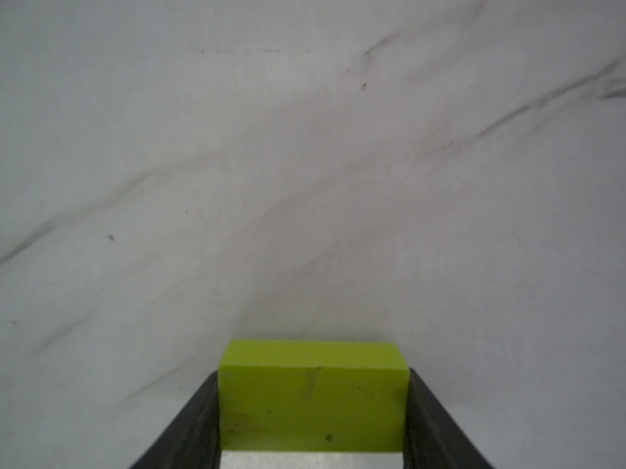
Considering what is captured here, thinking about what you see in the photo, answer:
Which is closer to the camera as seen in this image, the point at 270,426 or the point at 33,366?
the point at 270,426

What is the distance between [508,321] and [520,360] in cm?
1.4

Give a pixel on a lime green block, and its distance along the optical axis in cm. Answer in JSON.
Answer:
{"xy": [312, 402], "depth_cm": 8.0}

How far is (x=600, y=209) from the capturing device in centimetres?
9.7

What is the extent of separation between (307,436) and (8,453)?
0.121 metres

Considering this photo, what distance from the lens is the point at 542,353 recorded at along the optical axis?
0.323 ft

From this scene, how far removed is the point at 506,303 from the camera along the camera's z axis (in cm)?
9.8

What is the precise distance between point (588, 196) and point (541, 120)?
0.031m

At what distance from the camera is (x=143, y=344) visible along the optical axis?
0.329ft

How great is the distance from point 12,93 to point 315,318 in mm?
139

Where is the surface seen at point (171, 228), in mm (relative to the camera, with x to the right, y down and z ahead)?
(-53, -2, 99)

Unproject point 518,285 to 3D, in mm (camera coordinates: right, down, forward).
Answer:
(76, 18, 98)

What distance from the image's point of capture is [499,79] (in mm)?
96

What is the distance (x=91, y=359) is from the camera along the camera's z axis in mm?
100

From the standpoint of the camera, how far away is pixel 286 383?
0.079m

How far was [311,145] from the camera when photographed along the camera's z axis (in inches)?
3.85
